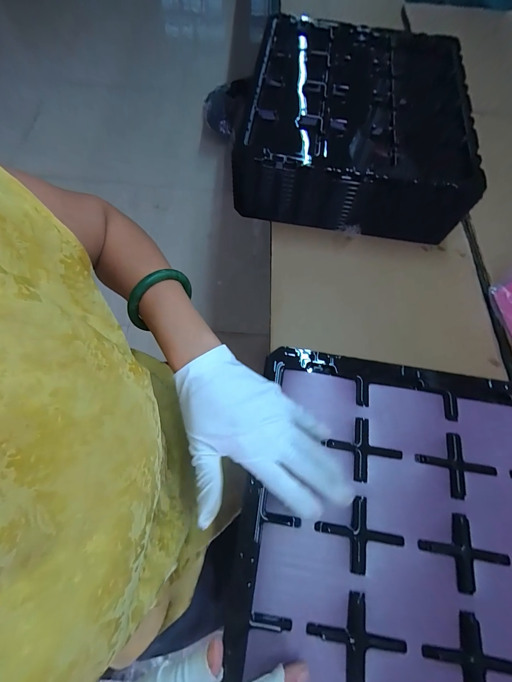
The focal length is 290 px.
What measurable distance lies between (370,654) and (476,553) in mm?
142

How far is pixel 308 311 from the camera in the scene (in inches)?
17.68

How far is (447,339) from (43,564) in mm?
495

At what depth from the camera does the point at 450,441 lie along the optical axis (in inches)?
13.08

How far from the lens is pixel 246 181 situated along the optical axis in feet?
1.429

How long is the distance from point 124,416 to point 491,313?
0.503 m

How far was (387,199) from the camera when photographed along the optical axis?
415 millimetres

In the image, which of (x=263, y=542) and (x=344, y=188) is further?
(x=344, y=188)

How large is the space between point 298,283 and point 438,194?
21.9 cm

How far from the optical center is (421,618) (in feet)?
0.898

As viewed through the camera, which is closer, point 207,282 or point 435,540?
point 435,540

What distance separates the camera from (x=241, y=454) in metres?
0.267

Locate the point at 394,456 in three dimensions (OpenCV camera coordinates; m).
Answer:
(0.155, 0.130, 0.325)

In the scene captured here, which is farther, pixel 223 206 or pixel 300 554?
pixel 223 206

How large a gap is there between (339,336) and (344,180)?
0.725ft

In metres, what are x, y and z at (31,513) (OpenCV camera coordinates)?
(-0.129, 0.099, 0.166)

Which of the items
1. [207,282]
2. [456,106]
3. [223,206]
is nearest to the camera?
[456,106]

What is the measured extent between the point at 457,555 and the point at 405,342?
25.5cm

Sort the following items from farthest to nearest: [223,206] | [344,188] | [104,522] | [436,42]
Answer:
[223,206] → [436,42] → [344,188] → [104,522]

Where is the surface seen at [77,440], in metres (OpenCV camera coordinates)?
(-0.116, 0.065, 0.188)

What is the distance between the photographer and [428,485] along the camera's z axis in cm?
31.5

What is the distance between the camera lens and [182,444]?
39.1 centimetres

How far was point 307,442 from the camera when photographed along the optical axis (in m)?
0.289
